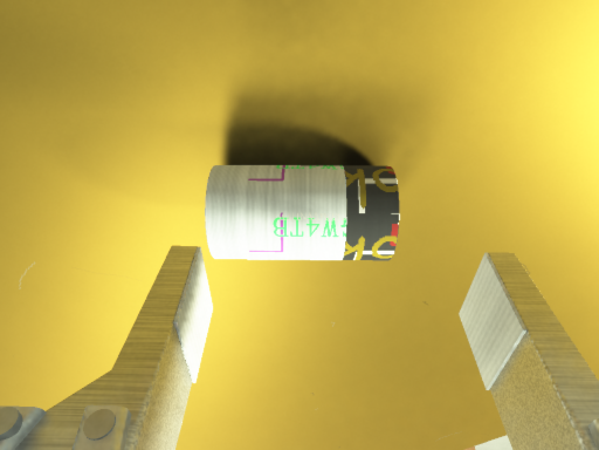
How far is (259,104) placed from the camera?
0.13 m

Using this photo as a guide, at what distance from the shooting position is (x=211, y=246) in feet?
0.42

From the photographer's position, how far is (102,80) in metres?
0.12

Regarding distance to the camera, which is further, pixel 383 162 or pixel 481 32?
pixel 383 162

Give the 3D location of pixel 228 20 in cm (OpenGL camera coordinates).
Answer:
(-2.0, 5.9, -11.3)

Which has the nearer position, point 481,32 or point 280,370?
point 481,32

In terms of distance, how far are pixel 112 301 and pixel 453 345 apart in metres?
0.19

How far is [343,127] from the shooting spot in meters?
0.14

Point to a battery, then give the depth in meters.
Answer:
[302, 212], 0.123 meters

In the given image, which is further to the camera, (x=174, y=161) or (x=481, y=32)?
(x=174, y=161)

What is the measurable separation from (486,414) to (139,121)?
29.6 cm

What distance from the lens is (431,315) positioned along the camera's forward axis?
20.6 cm

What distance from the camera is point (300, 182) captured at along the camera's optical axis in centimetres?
12.5

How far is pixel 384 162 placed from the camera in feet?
0.47

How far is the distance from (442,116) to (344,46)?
1.62 inches

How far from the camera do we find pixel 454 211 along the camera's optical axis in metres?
0.16

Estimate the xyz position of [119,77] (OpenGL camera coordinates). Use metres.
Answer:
(-0.057, 0.046, -0.125)

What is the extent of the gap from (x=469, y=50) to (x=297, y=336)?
16.3cm
